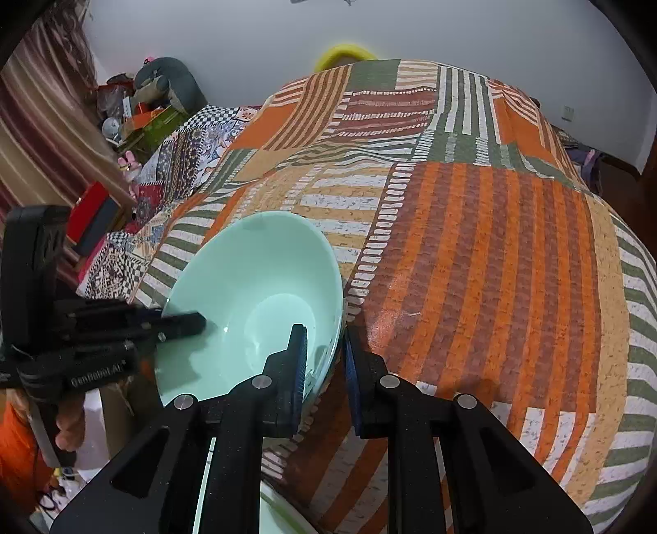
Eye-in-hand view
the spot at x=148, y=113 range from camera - 98.9 cm
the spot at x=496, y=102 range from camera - 29.1 cm
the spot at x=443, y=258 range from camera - 15.3 cm
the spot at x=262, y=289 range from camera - 18.4 cm
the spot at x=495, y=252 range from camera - 14.2 cm
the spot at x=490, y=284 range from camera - 13.6 cm
